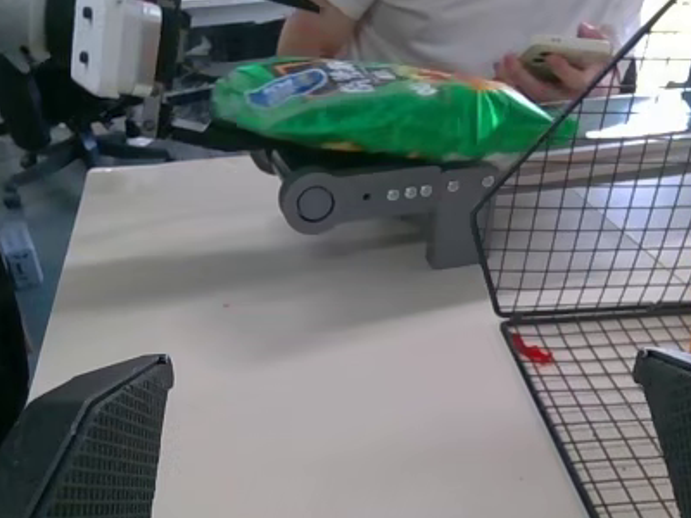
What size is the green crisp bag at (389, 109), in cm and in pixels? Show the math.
Physical size ≈ 21.1 cm
Edge pixels: (215, 90), (547, 127)
Size in pixels = √((547 - 215)² + (127 - 90)²) = 334 px
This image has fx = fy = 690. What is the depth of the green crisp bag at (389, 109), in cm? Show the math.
Distance from the camera = focal length × physical size / size in pixels = 690 × 21.1 / 334 = 43.6 cm
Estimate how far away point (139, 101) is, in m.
0.419
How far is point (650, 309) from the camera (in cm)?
39.9
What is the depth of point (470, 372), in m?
0.360
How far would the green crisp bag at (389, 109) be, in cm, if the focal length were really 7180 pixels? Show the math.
Distance from the camera = focal length × physical size / size in pixels = 7180 × 21.1 / 334 = 453.6 cm
